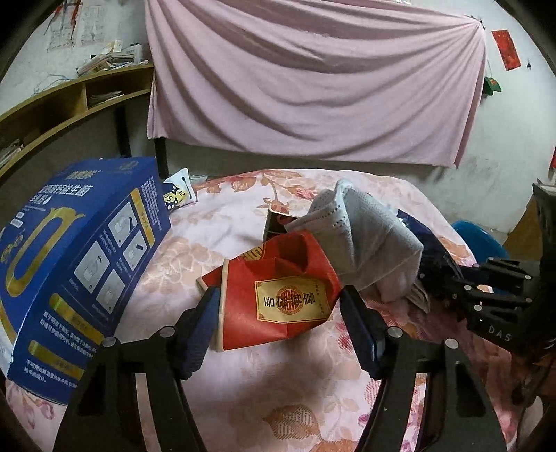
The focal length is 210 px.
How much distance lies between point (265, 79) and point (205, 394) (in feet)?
3.416

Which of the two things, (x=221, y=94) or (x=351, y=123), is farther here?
(x=351, y=123)

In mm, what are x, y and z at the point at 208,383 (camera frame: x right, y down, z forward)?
(-41, 86, 96)

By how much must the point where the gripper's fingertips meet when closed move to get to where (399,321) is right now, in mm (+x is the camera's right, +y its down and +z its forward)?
(92, 31, 4)

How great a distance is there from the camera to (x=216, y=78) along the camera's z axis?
725 millimetres

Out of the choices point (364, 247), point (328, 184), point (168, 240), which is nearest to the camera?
point (364, 247)

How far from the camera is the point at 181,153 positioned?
1.082m

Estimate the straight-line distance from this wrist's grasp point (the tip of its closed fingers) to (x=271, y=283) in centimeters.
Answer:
0.6

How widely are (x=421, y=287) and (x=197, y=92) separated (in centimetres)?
103.8

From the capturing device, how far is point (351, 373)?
0.351 ft

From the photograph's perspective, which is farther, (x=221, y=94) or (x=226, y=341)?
(x=221, y=94)

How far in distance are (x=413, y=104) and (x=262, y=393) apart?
123.2 cm

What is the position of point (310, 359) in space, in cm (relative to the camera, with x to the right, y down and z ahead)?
(1.9, 7.7, 11.4)

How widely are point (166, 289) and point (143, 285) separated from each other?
0.068 feet

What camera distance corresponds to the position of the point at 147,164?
0.133 m

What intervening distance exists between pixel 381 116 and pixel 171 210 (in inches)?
41.64

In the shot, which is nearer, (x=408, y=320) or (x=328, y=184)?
(x=408, y=320)

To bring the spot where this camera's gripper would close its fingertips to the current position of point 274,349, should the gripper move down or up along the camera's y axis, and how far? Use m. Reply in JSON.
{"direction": "down", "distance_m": 0.035}

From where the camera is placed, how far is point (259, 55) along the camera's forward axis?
696 mm

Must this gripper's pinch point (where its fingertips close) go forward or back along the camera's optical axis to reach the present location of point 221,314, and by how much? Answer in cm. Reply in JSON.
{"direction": "back", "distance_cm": 2.1}

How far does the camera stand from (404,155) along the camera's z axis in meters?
0.968

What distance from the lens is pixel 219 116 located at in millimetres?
845

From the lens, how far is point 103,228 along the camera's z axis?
0.309ft

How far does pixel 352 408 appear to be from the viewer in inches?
3.55

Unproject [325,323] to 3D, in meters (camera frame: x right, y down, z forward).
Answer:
(0.031, 0.060, 0.133)

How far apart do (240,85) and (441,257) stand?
0.976 m

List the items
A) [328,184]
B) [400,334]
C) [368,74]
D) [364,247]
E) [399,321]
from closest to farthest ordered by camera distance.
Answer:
[400,334], [364,247], [399,321], [328,184], [368,74]
